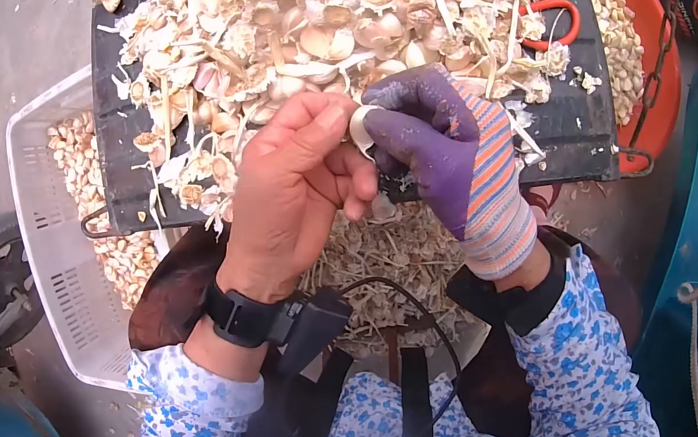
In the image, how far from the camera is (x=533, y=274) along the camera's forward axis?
0.650 feet

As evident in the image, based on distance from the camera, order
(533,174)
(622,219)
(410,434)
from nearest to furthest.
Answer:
(533,174), (410,434), (622,219)

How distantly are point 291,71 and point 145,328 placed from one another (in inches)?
9.92

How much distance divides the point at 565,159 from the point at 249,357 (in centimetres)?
31.7

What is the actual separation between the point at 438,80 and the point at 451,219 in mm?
77

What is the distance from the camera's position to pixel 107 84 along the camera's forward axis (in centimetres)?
29.2

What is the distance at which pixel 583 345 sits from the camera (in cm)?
20.2

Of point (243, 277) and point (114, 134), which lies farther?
point (114, 134)

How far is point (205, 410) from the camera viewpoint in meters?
0.212

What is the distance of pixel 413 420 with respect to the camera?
32.9 centimetres

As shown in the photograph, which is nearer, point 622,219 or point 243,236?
point 243,236

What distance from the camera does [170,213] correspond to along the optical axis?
32.1 centimetres

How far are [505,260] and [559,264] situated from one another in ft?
0.165

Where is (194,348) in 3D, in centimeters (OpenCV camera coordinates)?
(-10.7, 9.3, 22.1)

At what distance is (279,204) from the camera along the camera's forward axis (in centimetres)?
19.1

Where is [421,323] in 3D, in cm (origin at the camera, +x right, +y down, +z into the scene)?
(15.7, 22.5, 73.6)

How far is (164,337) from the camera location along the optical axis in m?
0.262

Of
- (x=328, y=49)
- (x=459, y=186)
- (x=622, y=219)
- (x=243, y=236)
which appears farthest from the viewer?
(x=622, y=219)

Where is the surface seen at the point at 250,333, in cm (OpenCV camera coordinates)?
(-6.4, 7.7, 22.0)

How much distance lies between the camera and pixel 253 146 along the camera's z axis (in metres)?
0.217

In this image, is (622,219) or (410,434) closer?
(410,434)

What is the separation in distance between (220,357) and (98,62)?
1.092ft

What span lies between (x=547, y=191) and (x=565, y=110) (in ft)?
1.364
